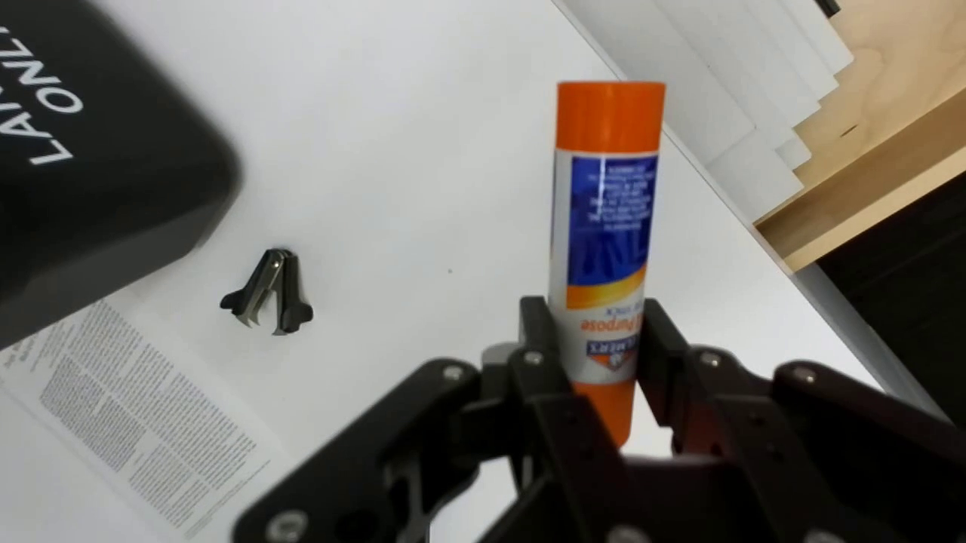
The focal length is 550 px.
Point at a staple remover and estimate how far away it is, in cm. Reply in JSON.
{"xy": [289, 296], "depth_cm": 37.0}
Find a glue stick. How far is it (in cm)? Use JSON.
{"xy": [610, 219], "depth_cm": 13.7}
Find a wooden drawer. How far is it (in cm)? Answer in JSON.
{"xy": [875, 188], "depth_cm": 33.8}
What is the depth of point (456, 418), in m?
0.114
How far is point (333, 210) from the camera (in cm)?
34.9
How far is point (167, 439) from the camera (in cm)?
48.6
